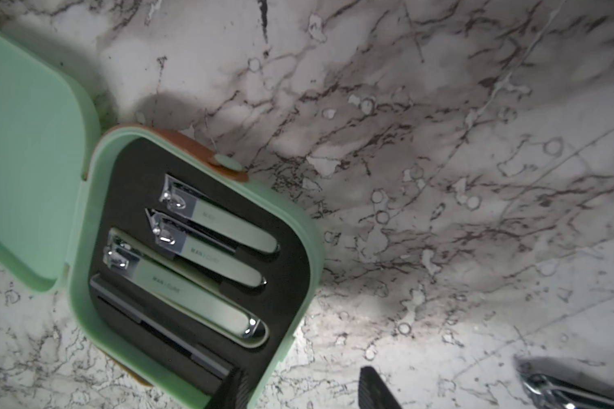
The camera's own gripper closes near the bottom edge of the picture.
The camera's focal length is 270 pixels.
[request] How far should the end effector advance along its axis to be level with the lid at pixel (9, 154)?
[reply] Something like 0.086 meters.
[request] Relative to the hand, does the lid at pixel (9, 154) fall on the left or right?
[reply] Left, I think.
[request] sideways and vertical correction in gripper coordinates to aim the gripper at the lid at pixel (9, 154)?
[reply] You'd move 0.163 meters to the left and 0.056 meters up.
